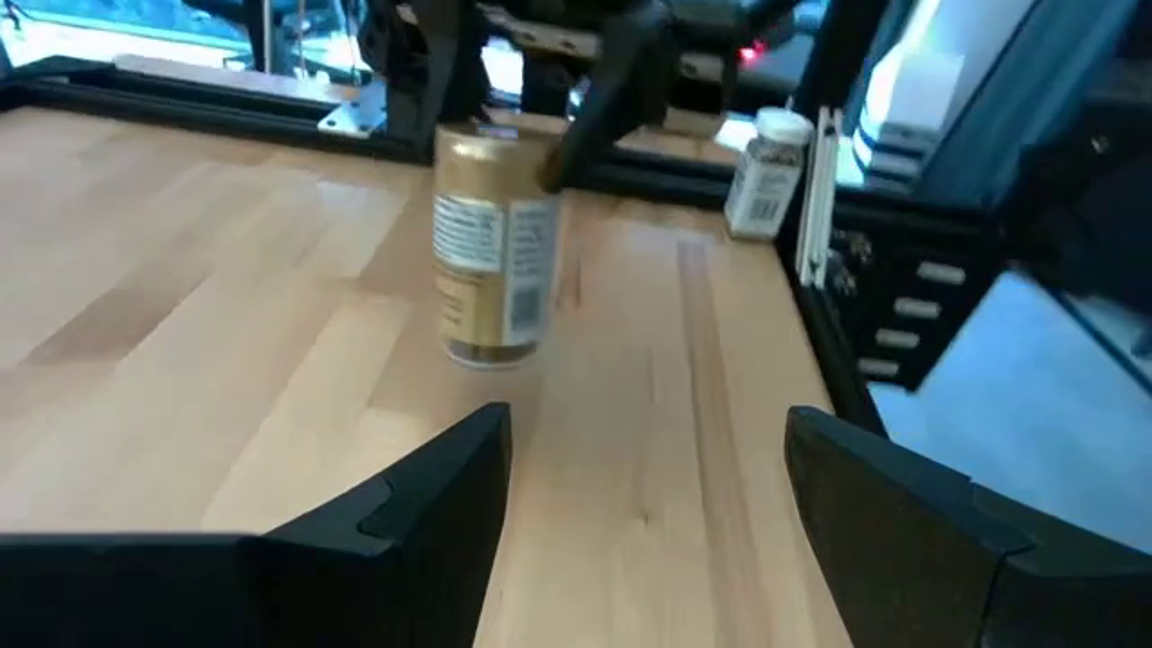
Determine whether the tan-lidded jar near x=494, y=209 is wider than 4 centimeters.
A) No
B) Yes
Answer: B)
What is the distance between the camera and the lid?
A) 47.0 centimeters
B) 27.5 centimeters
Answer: A)
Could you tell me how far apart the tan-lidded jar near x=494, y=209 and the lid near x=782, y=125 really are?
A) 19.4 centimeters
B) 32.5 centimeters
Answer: B)
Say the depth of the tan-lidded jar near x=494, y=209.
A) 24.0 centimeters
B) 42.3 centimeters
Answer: A)
